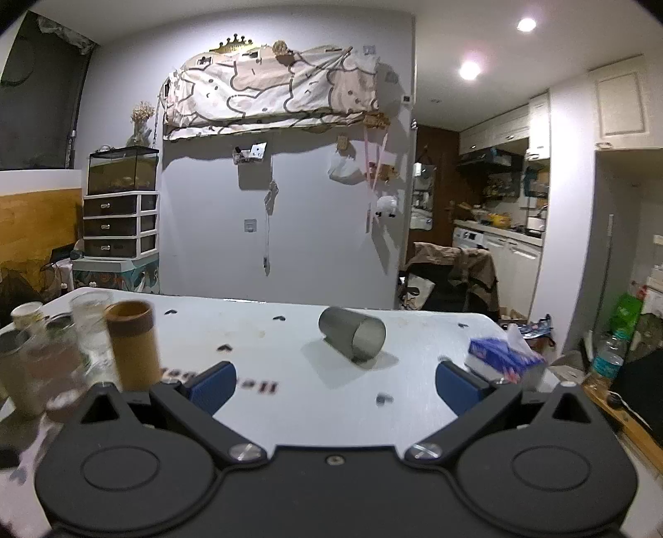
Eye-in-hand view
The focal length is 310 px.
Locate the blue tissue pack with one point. (503, 359)
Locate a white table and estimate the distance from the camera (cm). (289, 397), 39.1 centimetres
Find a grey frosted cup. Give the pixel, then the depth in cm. (352, 333), 47.8 centimetres
